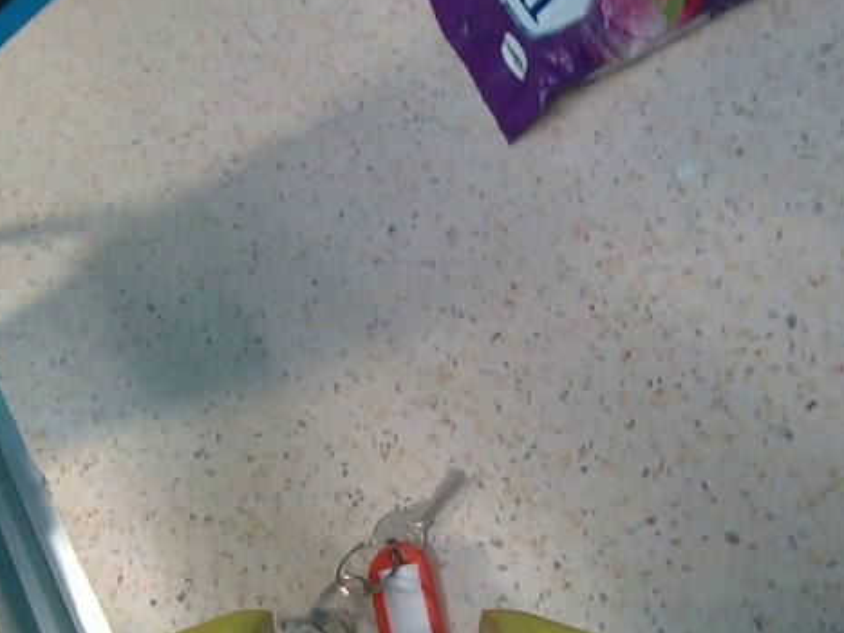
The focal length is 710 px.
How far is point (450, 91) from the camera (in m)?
0.326
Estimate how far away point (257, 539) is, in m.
0.267
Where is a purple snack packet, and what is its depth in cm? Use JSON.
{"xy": [537, 15], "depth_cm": 29.2}
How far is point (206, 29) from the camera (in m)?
0.422
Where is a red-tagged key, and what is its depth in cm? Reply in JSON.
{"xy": [412, 630], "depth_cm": 22.9}
